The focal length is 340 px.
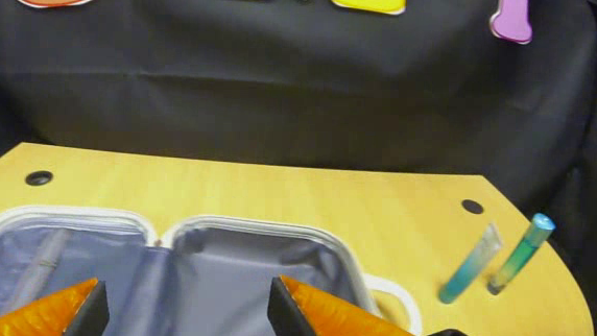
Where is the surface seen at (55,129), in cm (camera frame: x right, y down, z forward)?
(-47.2, -8.1, 52.0)

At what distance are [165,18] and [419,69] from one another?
467 millimetres

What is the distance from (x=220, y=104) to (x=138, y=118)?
0.511 feet

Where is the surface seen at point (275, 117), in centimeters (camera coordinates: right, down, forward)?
(-4.0, -10.2, 58.4)

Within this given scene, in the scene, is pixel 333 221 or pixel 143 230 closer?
pixel 143 230

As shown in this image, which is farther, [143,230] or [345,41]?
[345,41]

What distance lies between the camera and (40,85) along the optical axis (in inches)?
18.32

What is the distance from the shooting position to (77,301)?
10.3cm

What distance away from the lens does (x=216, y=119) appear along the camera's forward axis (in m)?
0.568

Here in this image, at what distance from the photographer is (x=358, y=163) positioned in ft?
2.181

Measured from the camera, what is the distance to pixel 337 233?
1.572 ft

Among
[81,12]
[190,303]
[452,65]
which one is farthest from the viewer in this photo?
[452,65]

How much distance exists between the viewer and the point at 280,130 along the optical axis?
0.600 metres

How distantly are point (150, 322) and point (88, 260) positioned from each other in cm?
11.5

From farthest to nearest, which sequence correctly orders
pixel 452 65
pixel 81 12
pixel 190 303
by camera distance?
pixel 452 65
pixel 81 12
pixel 190 303

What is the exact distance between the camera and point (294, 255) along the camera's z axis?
14.86 inches

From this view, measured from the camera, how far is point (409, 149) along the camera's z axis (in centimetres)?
66.6

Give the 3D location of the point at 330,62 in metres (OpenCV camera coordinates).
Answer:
(0.063, -0.201, 0.544)

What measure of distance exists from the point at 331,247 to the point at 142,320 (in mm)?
220

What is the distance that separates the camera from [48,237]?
0.268 meters

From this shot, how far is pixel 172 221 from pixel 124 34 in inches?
14.39

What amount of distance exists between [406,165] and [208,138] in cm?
41.4
